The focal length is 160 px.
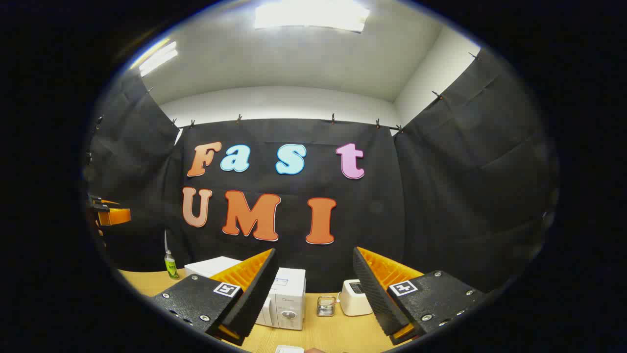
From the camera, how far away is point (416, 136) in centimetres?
92.2

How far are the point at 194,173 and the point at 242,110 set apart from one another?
1.470 m

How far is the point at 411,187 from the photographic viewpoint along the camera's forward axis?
2.853 ft

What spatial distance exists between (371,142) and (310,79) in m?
1.822

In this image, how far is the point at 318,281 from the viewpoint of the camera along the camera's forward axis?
0.687 metres

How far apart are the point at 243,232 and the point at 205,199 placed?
35.5cm

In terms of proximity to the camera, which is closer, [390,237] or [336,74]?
[390,237]

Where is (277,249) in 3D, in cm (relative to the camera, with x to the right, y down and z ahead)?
(-19.5, 41.9, 74.3)

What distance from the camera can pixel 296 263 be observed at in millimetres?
721

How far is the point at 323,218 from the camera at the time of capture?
0.818 metres

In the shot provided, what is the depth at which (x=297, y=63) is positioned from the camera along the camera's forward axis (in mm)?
1654

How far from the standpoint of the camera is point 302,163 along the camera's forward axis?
93.3cm

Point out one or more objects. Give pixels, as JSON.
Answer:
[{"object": "green bottle", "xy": [171, 264]}, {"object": "small white appliance", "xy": [354, 297]}, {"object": "microwave oven", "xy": [286, 304]}, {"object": "small metal holder", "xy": [324, 306]}]

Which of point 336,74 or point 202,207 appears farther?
point 336,74

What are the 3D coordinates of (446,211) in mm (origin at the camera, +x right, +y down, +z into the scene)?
(680, 181, 574)

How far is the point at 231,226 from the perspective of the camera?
767 mm

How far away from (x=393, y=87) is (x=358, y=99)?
0.718 meters

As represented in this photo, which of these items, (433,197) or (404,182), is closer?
(433,197)
